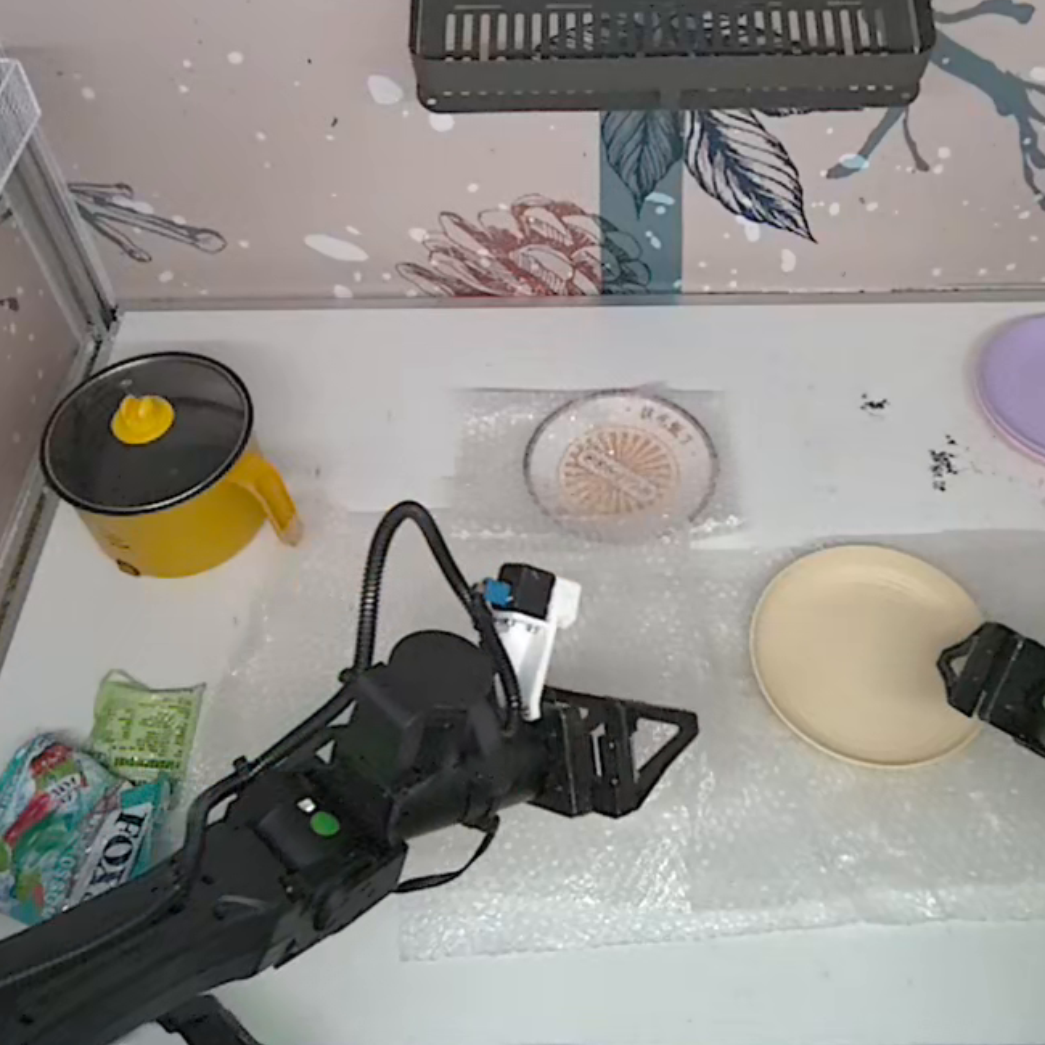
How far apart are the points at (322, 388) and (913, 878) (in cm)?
69.2
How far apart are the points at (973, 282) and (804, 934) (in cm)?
71.9
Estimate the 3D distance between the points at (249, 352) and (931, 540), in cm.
69.5
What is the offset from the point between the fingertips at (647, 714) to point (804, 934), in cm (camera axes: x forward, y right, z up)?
4.9, 11.4, -16.9
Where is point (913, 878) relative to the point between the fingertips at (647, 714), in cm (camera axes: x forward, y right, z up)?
5.7, 19.4, -13.3
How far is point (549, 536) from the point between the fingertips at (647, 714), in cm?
24.8
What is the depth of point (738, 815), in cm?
87.3
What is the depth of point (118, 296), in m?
1.26
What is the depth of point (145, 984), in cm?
50.6
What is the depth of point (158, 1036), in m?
0.64
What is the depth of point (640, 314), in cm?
126.1
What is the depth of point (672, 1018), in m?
0.80
